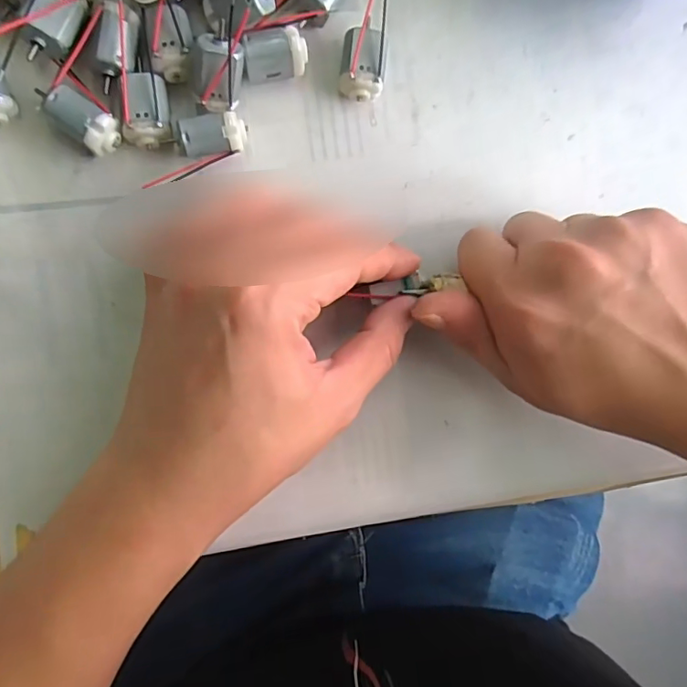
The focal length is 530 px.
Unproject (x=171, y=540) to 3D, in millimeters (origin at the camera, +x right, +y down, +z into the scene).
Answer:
(-59, 67, 181)

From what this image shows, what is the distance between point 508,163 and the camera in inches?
10.00

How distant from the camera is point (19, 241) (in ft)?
0.740

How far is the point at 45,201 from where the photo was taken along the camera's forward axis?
22.7cm

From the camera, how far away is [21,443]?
0.744 feet

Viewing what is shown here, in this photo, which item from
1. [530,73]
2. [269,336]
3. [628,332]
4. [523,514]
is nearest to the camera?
[269,336]

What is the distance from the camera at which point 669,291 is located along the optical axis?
7.66 inches

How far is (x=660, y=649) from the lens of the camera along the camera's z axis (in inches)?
45.37

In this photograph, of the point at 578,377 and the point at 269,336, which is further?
the point at 578,377

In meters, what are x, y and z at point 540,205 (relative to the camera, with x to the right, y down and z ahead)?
(0.095, -0.067, 0.257)

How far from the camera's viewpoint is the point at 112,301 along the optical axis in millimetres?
231

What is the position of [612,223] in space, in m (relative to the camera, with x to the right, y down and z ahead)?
(0.102, -0.046, 0.203)

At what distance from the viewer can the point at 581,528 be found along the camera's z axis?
42.4cm

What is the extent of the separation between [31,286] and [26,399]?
0.048 meters

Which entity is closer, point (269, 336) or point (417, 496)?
point (269, 336)

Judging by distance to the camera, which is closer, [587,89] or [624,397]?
[624,397]

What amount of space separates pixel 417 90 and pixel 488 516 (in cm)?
29.9

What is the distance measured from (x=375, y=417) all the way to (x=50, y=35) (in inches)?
7.98

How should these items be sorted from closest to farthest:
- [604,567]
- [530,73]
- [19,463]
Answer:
[19,463] < [530,73] < [604,567]

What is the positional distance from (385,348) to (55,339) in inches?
5.53

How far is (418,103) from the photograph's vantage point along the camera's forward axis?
0.250 meters

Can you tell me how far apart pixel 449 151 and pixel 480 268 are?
7.0cm

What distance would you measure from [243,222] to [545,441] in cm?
17.6
